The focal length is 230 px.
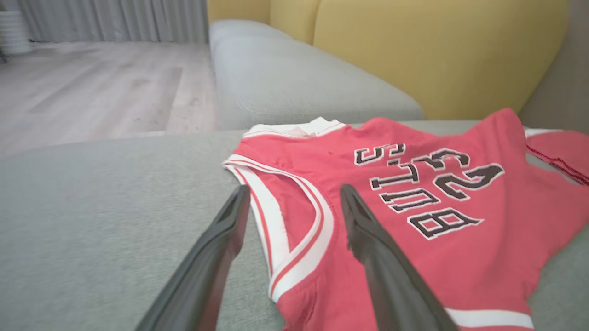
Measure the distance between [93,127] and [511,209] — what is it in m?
1.462

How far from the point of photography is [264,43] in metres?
1.050

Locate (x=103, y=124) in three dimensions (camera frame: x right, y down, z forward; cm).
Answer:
(-93.6, -24.9, 106.5)

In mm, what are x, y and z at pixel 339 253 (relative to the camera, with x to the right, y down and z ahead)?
(35, 60, 173)

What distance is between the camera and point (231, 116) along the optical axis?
1.882 feet

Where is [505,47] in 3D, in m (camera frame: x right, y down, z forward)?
(0.525, -0.322, 0.530)

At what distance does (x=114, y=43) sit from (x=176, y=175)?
11.331ft

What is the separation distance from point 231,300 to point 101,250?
0.110 metres

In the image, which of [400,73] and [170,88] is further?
[170,88]

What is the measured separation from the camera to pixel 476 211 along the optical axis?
0.219 meters

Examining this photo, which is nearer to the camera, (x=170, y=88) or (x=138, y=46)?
(x=170, y=88)

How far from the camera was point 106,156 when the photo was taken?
0.270 metres

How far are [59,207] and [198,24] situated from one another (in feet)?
11.591

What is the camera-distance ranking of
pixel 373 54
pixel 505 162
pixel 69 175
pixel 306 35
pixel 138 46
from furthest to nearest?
pixel 138 46, pixel 306 35, pixel 373 54, pixel 505 162, pixel 69 175

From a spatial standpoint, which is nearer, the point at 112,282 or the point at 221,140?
the point at 112,282

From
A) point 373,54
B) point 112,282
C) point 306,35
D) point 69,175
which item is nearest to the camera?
point 112,282

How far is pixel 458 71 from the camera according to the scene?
0.609 metres

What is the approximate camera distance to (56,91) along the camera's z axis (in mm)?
1340

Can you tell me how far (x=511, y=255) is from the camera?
177 millimetres

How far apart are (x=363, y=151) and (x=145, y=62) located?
2.448 meters

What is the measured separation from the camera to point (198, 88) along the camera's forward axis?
61.68 inches

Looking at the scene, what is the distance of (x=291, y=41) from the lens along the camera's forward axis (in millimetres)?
1285

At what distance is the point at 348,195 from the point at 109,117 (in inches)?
56.90
